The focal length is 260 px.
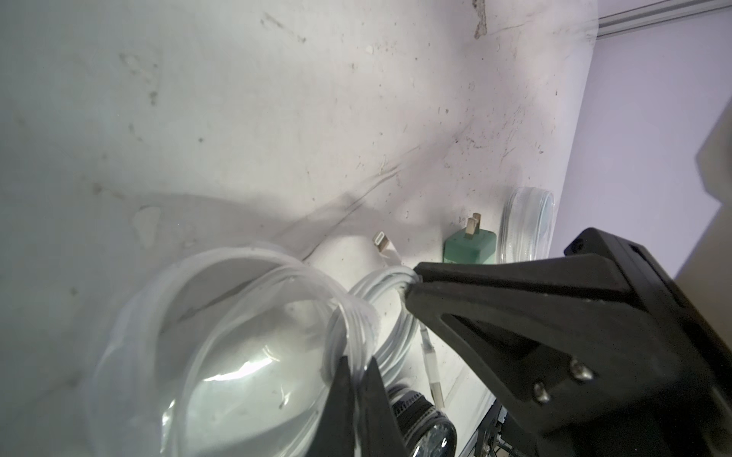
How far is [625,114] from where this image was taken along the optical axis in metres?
0.58

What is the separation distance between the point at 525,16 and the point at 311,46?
0.26 m

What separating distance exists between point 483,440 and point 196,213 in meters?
0.53

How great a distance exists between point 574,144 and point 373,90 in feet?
2.48

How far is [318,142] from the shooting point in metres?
0.10

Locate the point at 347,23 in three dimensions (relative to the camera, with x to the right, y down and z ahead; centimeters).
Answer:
(-0.5, -7.5, 10.2)

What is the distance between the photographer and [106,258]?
0.211 feet

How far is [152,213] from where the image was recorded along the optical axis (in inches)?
2.71

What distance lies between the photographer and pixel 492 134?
235 mm

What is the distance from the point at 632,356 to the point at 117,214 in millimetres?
151

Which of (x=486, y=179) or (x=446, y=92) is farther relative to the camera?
(x=486, y=179)

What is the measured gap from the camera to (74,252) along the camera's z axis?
0.198 ft

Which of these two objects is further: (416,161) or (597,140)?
(597,140)

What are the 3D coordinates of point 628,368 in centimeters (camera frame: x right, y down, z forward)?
(8.4, 4.2, 8.1)

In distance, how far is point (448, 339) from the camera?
118 mm

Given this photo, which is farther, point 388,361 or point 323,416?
point 388,361

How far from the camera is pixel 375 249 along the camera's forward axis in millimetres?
140

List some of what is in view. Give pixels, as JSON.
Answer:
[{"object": "clear case", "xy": [236, 380]}]
